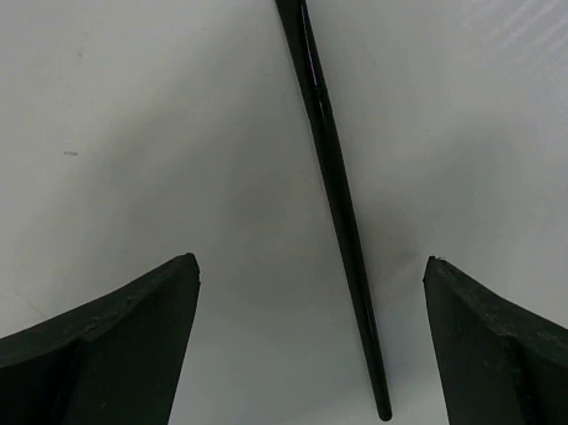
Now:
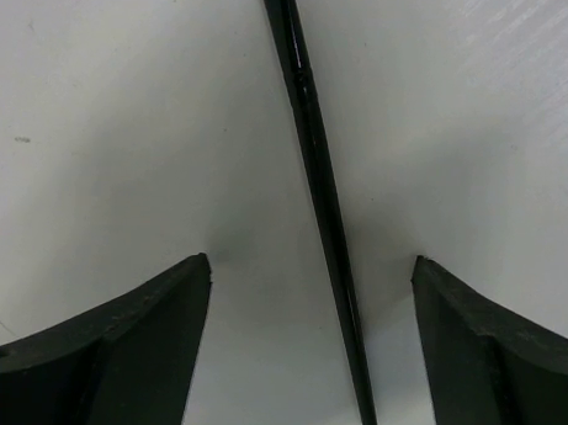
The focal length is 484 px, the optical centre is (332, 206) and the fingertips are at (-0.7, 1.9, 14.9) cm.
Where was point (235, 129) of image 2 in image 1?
[257, 139]
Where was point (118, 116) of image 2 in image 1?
[150, 128]
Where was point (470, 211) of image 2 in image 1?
[474, 209]
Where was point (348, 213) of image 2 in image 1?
[362, 214]
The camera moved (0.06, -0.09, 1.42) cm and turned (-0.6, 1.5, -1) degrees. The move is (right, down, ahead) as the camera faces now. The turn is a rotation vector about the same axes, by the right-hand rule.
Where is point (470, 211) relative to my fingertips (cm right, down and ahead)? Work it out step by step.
Same point in image 1: (474, 209)
Lens distortion: small, but the point shifts too little to triangulate reliably
Depth by eye ≈ 14.2 cm
Right of the camera = (x - centre x) * depth / focal length = (470 - 332) * 14.2 / 484 = 4.0 cm
Down from the camera = (y - centre y) * depth / focal length = (211 - 206) * 14.2 / 484 = 0.1 cm
Offset = (right, down, depth) - fingertips = (4.0, 0.1, 14.2) - (-0.7, 1.9, 14.9) = (4.7, -1.8, -0.7) cm
Between the fingers? maybe
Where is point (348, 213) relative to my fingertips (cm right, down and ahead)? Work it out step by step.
Same point in image 1: (362, 214)
Lens distortion: small
Without the rotation = (362, 214) rotated by (0.6, -1.5, 1) degrees = (349, 209)
Parallax in y = 209 - 213 = -4 px, too small to triangulate
Depth by eye ≈ 14.5 cm
Right of the camera = (x - centre x) * depth / focal length = (348 - 332) * 14.5 / 484 = 0.5 cm
Down from the camera = (y - centre y) * depth / focal length = (213 - 206) * 14.5 / 484 = 0.2 cm
Offset = (right, down, depth) - fingertips = (0.5, 0.2, 14.5) - (-0.7, 1.9, 14.9) = (1.2, -1.7, -0.4) cm
Between the fingers? maybe
